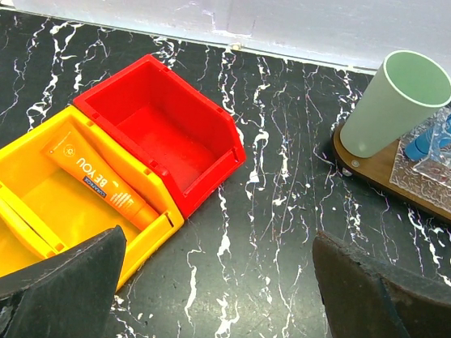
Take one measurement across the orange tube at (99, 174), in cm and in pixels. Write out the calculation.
True size ~ 14.5 cm
Edge pixels: (53, 137), (155, 218)
Size in the image = sqrt((155 - 53)**2 + (218 - 137)**2) = 130 px
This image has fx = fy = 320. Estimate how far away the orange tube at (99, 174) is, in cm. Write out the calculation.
Depth = focal length * true size / size in the image = 320 * 14.5 / 130 = 35.7 cm
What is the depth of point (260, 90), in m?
0.522
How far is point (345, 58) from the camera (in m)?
0.594
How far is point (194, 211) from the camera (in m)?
0.410
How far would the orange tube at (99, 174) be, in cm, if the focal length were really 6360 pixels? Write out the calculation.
Depth = focal length * true size / size in the image = 6360 * 14.5 / 130 = 709.4 cm
